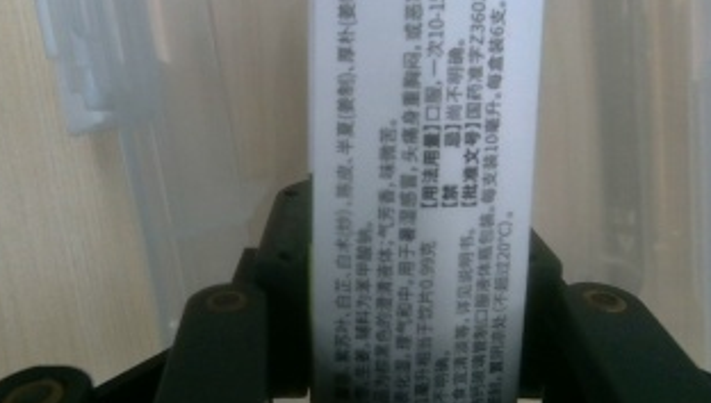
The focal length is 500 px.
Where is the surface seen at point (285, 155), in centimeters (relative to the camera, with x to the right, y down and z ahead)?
(-3.0, -2.0, 21.0)

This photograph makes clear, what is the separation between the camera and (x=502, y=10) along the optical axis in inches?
2.46

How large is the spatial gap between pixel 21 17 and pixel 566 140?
23.2 centimetres

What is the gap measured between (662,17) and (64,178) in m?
0.263

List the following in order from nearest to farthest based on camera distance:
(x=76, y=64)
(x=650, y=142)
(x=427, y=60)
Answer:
1. (x=427, y=60)
2. (x=76, y=64)
3. (x=650, y=142)

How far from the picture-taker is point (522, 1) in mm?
63

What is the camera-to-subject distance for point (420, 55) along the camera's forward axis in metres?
0.062

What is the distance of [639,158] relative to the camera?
0.226 metres

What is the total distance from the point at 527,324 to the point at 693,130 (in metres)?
0.200

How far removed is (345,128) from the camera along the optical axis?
6.3 centimetres

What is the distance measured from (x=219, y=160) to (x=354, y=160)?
0.155 meters

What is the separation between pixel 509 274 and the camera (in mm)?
71

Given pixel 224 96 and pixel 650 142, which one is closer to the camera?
pixel 224 96

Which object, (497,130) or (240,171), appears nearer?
(497,130)

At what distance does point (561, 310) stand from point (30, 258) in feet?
0.712

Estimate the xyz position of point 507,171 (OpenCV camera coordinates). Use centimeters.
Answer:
(2.0, -0.4, 6.7)

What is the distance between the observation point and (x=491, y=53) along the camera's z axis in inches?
2.49

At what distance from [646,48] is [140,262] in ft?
0.783

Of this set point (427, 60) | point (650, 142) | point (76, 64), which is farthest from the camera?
point (650, 142)

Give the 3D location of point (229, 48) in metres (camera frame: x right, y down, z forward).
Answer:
(-0.052, -0.062, 0.199)

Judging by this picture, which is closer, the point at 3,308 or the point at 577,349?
the point at 577,349

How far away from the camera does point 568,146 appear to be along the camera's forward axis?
22.2 cm

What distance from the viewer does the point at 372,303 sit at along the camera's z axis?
68 mm
